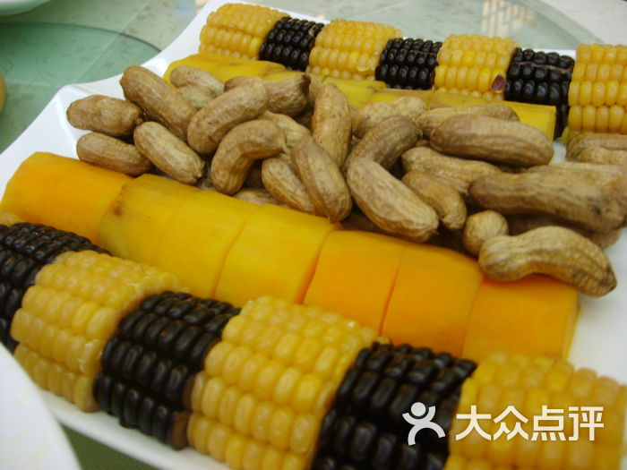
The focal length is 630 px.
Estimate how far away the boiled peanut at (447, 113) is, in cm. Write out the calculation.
Edge pixels: (416, 123), (512, 108)
Real size ≈ 4.2 cm
Apparent size = √((512 - 416)² + (123 - 108)²) = 97 px
Distance = focal length × real size / apparent size = 630 × 4.2 / 97 = 27.3 cm
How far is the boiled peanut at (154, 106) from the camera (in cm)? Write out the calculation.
Edge pixels: (123, 73), (189, 123)
Real size ≈ 3.8 cm
Apparent size = √((189 - 123)² + (123 - 73)²) = 83 px
Distance = focal length × real size / apparent size = 630 × 3.8 / 83 = 28.8 cm
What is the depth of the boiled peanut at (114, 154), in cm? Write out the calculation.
Edge pixels: (76, 143), (152, 167)
Real size ≈ 3.5 cm
Apparent size = √((152 - 76)² + (167 - 143)²) = 80 px
Distance = focal length × real size / apparent size = 630 × 3.5 / 80 = 27.6 cm
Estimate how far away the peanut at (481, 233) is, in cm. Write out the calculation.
Edge pixels: (463, 245), (504, 216)
Real size ≈ 1.9 cm
Apparent size = √((504 - 463)² + (245 - 216)²) = 50 px
Distance = focal length × real size / apparent size = 630 × 1.9 / 50 = 23.9 cm
